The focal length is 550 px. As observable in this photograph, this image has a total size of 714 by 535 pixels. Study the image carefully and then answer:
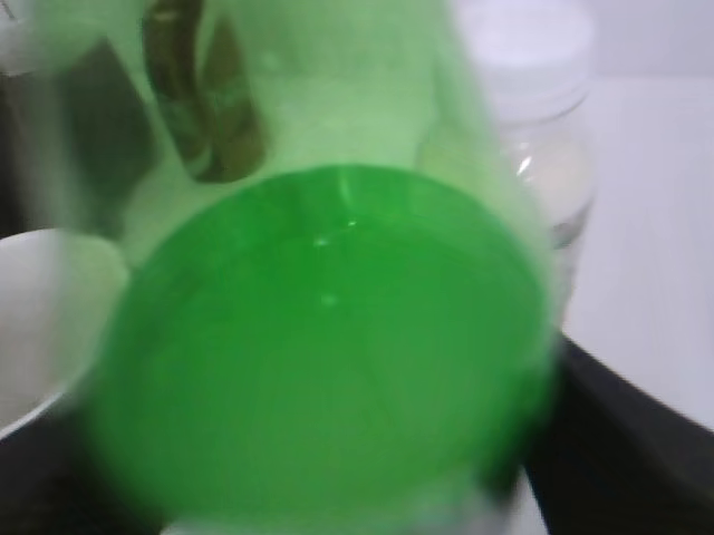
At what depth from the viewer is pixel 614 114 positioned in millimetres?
227

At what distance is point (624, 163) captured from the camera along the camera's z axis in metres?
0.206

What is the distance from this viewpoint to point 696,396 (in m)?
0.142

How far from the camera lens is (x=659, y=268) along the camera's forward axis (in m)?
0.171

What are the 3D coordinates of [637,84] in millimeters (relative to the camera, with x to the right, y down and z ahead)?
(120, -71, 238)

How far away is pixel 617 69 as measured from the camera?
247 mm

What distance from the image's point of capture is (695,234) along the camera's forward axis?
0.178m

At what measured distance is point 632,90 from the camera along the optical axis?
9.28 inches

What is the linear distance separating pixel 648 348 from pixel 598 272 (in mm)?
29

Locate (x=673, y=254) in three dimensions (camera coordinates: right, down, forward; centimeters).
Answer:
(9.9, 0.2, 17.4)

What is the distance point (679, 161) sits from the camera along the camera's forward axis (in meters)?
0.203

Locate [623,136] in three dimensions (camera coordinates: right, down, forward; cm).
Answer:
(10.3, -4.3, 21.6)

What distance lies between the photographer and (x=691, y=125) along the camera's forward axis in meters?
0.215
